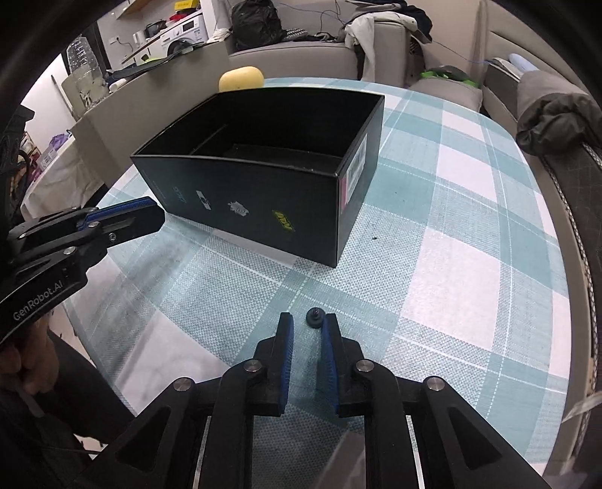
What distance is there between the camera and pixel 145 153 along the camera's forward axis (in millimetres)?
142

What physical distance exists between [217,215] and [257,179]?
2.48 inches

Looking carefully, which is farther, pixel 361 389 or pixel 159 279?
pixel 159 279

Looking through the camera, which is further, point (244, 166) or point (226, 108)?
point (226, 108)

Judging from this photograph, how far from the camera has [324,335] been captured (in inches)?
4.40

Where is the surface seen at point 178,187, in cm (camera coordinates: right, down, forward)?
(-9.3, -5.3, 14.1)

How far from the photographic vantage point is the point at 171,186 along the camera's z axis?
0.146 metres

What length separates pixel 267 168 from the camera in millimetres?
96

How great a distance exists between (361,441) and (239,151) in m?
0.276

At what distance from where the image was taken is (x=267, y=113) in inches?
7.41

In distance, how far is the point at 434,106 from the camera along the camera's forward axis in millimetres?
289

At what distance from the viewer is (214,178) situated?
11.8 centimetres

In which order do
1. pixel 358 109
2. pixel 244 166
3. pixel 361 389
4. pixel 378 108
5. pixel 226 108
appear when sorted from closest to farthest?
pixel 361 389 < pixel 244 166 < pixel 378 108 < pixel 358 109 < pixel 226 108

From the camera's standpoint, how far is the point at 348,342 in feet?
0.320

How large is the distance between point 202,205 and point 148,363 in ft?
0.391

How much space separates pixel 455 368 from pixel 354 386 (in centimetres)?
8.0

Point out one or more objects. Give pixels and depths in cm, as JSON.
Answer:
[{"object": "small black stud", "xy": [315, 318], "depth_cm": 12.8}, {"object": "checked table", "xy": [432, 301], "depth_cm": 12.9}]

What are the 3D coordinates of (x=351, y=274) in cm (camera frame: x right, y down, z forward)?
(2.7, 0.9, 14.4)
